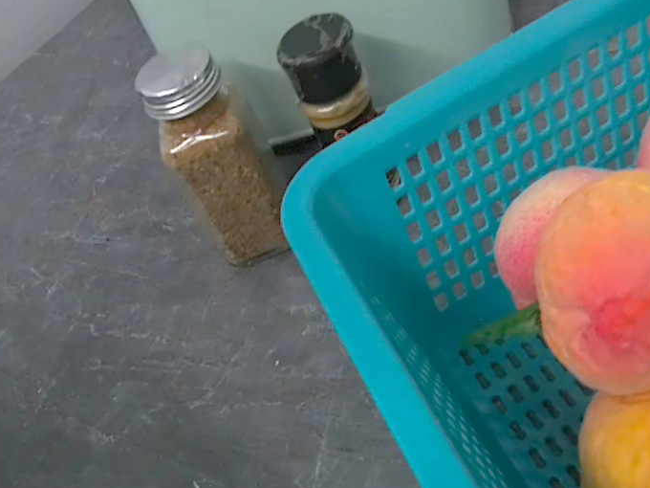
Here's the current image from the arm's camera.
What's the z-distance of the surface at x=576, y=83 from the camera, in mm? ~293 millimetres
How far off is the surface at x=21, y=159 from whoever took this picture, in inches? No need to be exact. ~23 inches
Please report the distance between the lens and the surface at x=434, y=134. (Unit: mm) ~281 millimetres
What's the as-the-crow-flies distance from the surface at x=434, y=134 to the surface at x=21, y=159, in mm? ~438 millimetres
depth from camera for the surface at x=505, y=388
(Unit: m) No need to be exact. ~0.29 metres
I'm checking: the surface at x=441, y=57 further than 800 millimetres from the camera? no
